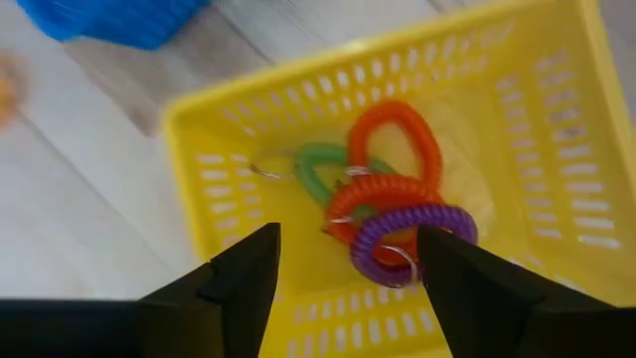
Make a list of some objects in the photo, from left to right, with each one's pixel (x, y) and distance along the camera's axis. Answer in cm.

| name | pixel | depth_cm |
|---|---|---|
| green coil wristband | [308, 156] | 16.1 |
| orange coil wristband | [385, 192] | 13.7 |
| orange coil wristband | [412, 124] | 15.2 |
| purple coil wristband | [456, 220] | 12.9 |
| yellow plastic basket | [523, 101] | 14.0 |

